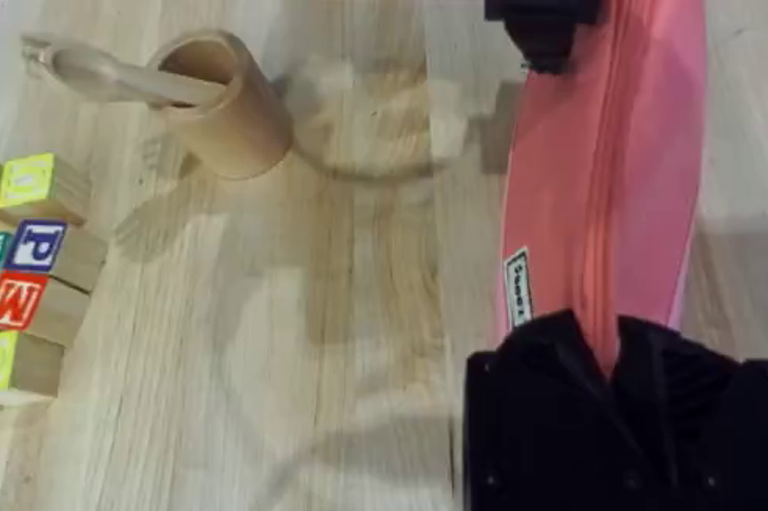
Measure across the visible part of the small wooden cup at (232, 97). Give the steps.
True size ≈ 5.4 cm
Edges: (175, 134), (264, 77)
Apparent size = √((264 − 175)² + (134 − 77)²) = 106 px
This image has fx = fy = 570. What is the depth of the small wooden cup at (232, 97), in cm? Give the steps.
Depth = focal length × true size / apparent size = 570 × 5.4 / 106 = 29.0 cm
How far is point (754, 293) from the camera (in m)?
0.273
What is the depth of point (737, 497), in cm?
9.5
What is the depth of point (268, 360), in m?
0.292
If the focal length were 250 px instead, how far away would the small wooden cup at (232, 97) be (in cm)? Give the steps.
Depth = focal length × true size / apparent size = 250 × 5.4 / 106 = 12.7 cm
